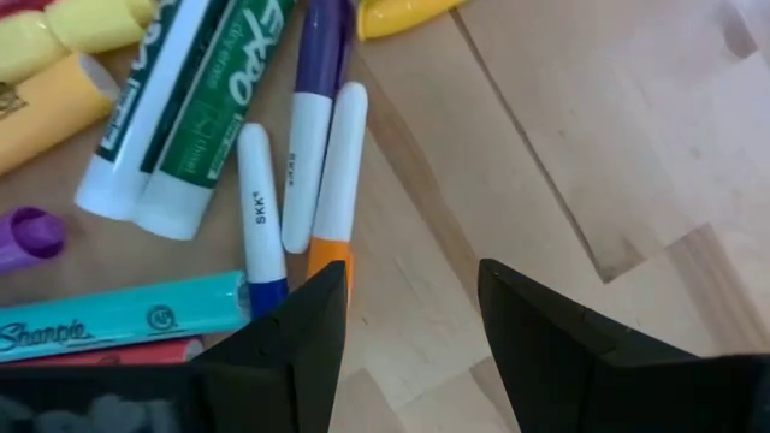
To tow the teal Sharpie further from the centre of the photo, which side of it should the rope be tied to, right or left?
left

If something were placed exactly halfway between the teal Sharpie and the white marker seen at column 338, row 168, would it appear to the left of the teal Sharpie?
no

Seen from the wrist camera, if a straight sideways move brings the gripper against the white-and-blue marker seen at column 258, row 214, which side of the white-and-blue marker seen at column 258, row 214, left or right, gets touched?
right

